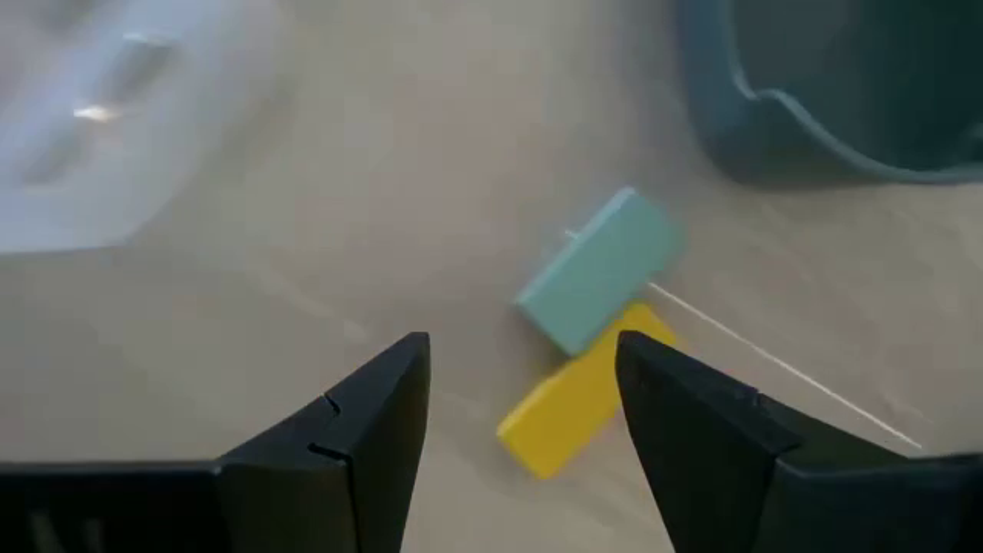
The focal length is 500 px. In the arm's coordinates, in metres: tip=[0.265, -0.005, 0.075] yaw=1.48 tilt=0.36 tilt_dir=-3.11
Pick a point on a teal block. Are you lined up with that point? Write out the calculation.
Teal block: pixel (599, 292)
Going straight down, the gripper lands at: (527, 324)
Offset right in the image ≈ 0.025 m
Offset up in the image ≈ 0.011 m
Image right, in the arm's axes = (cos(yaw), sin(yaw)) = (cos(1.48), sin(1.48)) = (0.091, 0.996)
Image up, in the arm's axes = (-sin(yaw), cos(yaw)) = (-0.996, 0.091)
Move = offset right * image right + offset up * image up = 0.025 * (0.091, 0.996) + 0.011 * (-0.996, 0.091) = (-0.009, 0.026) m
New position = tip + move = (0.265, -0.005) + (-0.009, 0.026) = (0.256, 0.021) m
Length of the move = sqrt((-0.009)^2 + 0.026^2) = 0.028 m
Lined up (within 0.02 m)? 0.028 >= 0.02, so no
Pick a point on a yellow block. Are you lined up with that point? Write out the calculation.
Yellow block: pixel (575, 412)
Going straight down, the gripper lands at: (527, 324)
Offset right in the image ≈ 0.016 m
Offset up in the image ≈ -0.030 m
Image right, in the arm's axes = (cos(yaw), sin(yaw)) = (cos(1.48), sin(1.48)) = (0.091, 0.996)
Image up, in the arm's axes = (-sin(yaw), cos(yaw)) = (-0.996, 0.091)
Move = offset right * image right + offset up * image up = 0.016 * (0.091, 0.996) + (-0.030) * (-0.996, 0.091) = (0.031, 0.013) m
New position = tip + move = (0.265, -0.005) + (0.031, 0.013) = (0.296, 0.008) m
Length of the move = sqrt(0.031^2 + 0.013^2) = 0.034 m
Lined up (within 0.02 m)? 0.034 >= 0.02, so no
